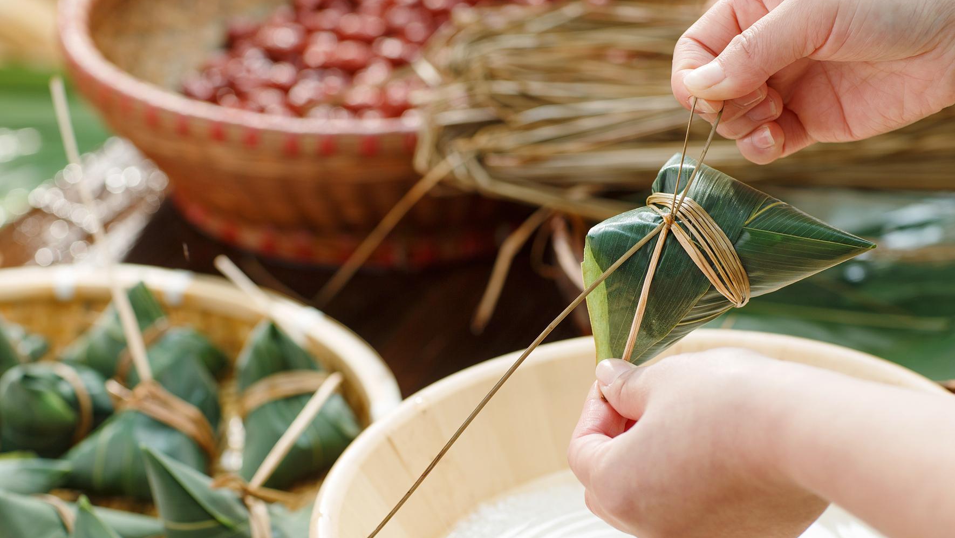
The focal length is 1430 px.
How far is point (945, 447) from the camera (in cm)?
36.3
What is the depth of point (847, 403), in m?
0.38
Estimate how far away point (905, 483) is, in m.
0.37
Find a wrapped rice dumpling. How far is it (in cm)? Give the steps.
Pixel: (680, 274)
Opposite edges: (587, 298), (863, 239)
Apparent span = √((863 − 587)² + (298 − 239)²) = 282 px
Physical span ≈ 9.2 cm
Distance = focal length × physical span ÷ apparent span = 1430 × 9.2 ÷ 282 = 46.7 cm
